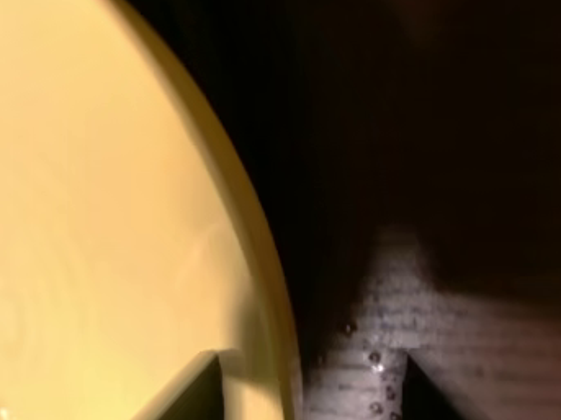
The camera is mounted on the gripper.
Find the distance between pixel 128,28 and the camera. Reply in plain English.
The z-distance from the camera to pixel 128,28 is 10.4 centimetres.

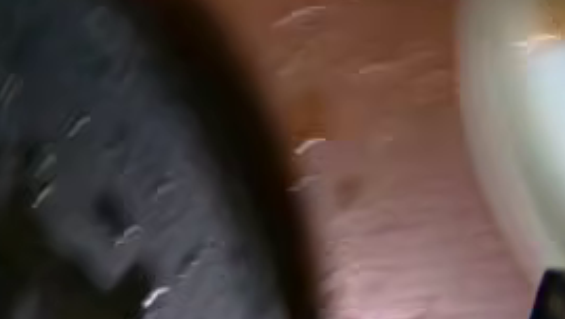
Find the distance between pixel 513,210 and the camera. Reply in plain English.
The z-distance from the camera to pixel 513,210 is 18.2 centimetres.

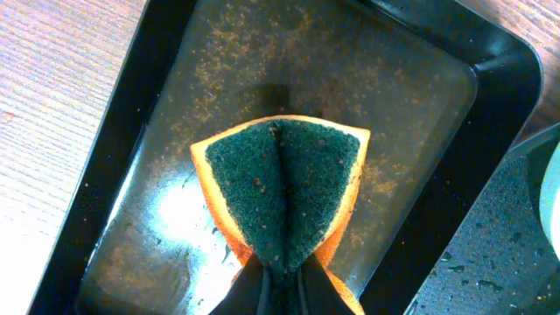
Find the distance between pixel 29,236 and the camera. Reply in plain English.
The z-distance from the camera to pixel 29,236 is 17.8 centimetres.

